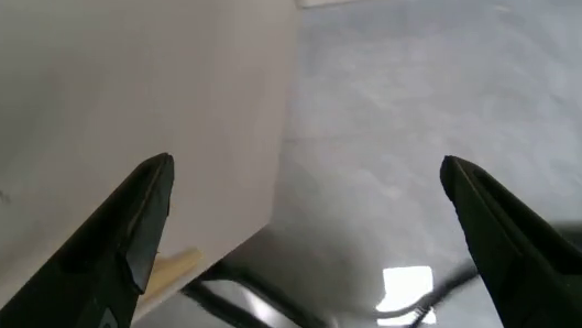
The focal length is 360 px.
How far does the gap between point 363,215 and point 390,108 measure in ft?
0.727

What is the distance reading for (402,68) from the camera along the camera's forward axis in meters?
0.728

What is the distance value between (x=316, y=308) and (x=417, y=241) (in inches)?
9.74

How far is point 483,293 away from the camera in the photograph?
0.705 m

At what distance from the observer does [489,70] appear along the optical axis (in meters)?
0.709

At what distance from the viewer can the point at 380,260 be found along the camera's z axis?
72.0 centimetres

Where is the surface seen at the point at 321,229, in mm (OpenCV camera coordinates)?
(62, 135, 737)

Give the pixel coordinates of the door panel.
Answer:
[98,98]

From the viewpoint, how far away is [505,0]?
0.708 meters

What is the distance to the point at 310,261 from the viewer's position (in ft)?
2.417

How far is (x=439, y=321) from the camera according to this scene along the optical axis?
70.6 cm

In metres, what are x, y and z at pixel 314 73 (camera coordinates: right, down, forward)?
(0.047, -0.187, 0.748)

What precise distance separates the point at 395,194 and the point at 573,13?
0.477m

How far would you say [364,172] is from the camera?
732 mm

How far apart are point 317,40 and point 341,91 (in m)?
0.119
